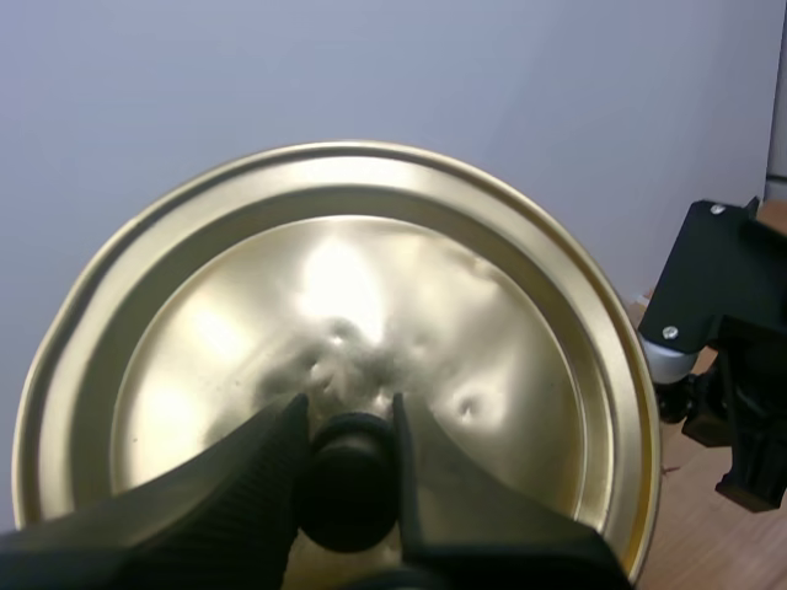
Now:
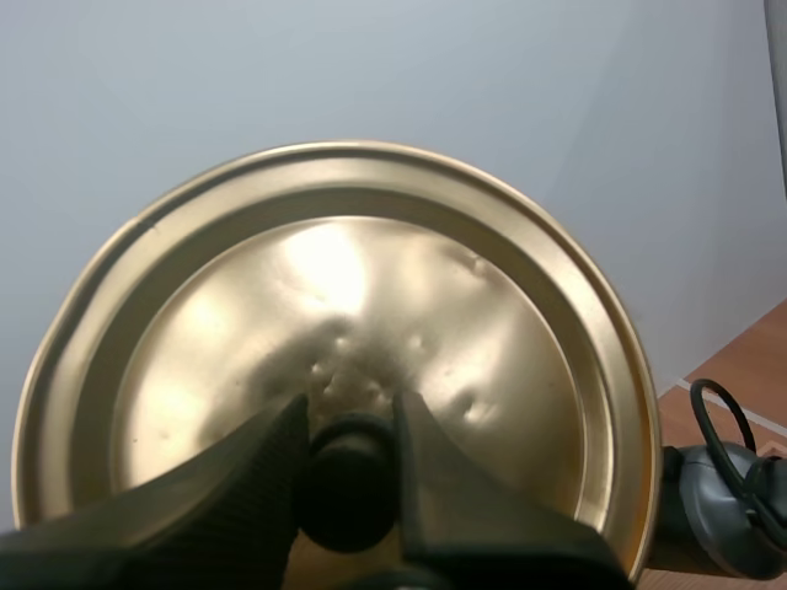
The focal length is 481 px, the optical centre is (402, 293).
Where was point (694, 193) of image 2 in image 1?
[686, 94]
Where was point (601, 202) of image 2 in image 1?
[588, 96]
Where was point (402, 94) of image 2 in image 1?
out of view
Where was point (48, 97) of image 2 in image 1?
out of view
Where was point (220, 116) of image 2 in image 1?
out of view
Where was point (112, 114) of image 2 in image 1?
out of view
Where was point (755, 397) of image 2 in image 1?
hidden
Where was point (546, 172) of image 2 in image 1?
[529, 52]
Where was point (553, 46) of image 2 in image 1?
out of view
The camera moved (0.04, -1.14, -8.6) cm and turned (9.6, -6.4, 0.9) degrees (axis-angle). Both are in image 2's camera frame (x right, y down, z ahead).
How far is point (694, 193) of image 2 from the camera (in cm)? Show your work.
In image 1: (686, 94)
Lens distortion: small
With the camera's turn undone = (686, 94) rotated by (-9.6, 6.4, -0.9) degrees = (742, 167)
Shift in x = 742 − 694 = 48 px
Pixels from centre = 742 − 402 = 340 px
Depth = (focal length × move right − pixels from centre × move ahead) / shift = (481 × 0.04 − 340 × (-8.6)) / 48 = (19.24 − (-2924)) / 48 = 2943.24 / 48 = 61.3 cm
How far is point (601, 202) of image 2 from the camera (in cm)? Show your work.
In image 1: (588, 96)
Lens distortion: small
With the camera's turn undone = (588, 96) rotated by (-9.6, 6.4, -0.9) degrees = (638, 174)
Shift in x = 638 − 601 = 37 px
Pixels from centre = 638 − 402 = 236 px
Depth = (focal length × move right − pixels from centre × move ahead) / shift = (481 × 0.04 − 236 × (-8.6)) / 37 = (19.24 − (-2029.6)) / 37 = 2048.84 / 37 = 55.4 cm
